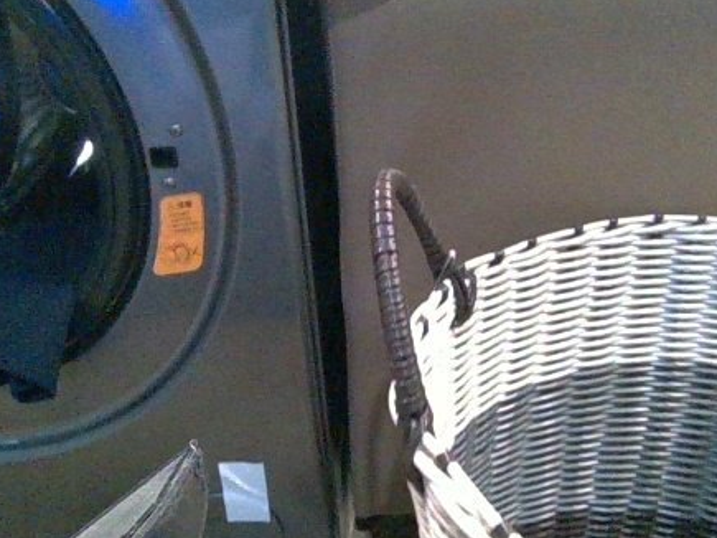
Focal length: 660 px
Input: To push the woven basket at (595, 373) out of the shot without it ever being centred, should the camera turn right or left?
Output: left
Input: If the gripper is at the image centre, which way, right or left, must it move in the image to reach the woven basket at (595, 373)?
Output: right
